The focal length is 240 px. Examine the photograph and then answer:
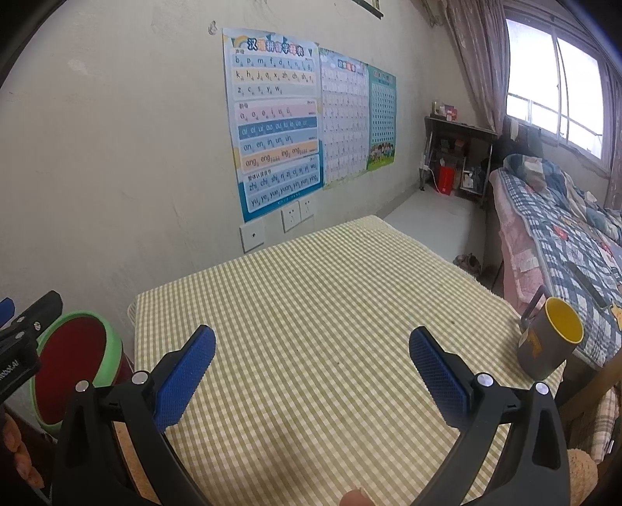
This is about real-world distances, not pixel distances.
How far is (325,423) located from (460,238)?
153.8 centimetres

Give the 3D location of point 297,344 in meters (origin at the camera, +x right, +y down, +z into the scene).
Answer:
(-0.017, 0.100, 0.281)

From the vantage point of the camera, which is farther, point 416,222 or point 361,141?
point 416,222

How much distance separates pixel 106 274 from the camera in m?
0.402

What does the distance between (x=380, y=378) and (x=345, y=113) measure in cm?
99.3

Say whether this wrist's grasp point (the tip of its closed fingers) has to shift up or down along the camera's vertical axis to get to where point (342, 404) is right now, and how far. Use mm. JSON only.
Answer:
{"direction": "down", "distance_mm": 110}

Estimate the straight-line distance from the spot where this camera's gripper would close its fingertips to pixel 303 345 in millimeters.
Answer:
165

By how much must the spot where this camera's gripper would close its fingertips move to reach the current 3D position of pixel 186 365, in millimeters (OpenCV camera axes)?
(-50, 4, -50)

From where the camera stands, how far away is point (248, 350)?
0.274 metres

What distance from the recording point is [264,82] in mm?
538

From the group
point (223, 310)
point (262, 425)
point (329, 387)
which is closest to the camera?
point (262, 425)

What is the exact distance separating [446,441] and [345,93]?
1.101 meters

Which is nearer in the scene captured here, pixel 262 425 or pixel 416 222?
pixel 262 425

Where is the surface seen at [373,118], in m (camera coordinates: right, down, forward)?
(0.325, -0.754, 1.048)

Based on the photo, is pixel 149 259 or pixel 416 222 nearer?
pixel 149 259

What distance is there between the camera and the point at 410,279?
36.8 cm

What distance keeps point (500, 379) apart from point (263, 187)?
0.736 m

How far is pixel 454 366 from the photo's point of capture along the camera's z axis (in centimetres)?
7.2

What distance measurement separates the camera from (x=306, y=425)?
7.78 inches

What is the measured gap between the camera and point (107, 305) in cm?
42.0

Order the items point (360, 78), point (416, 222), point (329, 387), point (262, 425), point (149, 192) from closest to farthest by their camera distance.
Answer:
point (262, 425) < point (329, 387) < point (149, 192) < point (360, 78) < point (416, 222)

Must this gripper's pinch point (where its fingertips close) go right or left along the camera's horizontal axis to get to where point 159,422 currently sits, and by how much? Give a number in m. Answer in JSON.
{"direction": "left", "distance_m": 0.051}

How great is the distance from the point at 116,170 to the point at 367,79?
1.122m

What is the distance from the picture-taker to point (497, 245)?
1.042 m

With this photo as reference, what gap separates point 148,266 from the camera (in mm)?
494

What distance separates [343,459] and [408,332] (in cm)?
18.0

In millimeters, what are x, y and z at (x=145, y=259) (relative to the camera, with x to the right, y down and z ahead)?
(-403, -9, 482)
